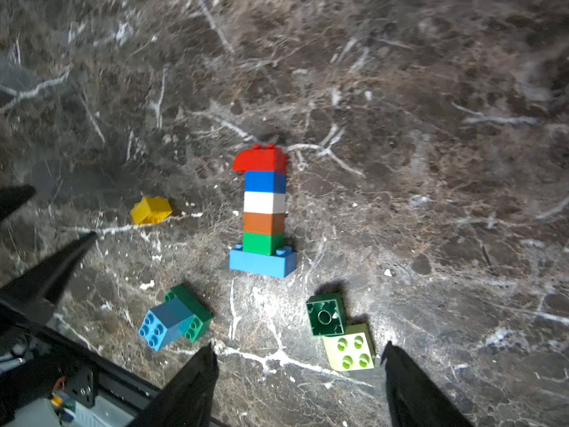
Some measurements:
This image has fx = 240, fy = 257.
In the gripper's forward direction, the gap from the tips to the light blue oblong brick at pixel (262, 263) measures 134 millimetres.
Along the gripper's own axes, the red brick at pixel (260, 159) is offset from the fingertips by 38 millimetres to the left, 32 millimetres up and 171 millimetres forward.
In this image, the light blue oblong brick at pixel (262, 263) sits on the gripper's left.
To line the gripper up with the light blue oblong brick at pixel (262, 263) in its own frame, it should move 36 millimetres to the left and 56 millimetres down.
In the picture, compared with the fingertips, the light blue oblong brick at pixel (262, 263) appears higher.
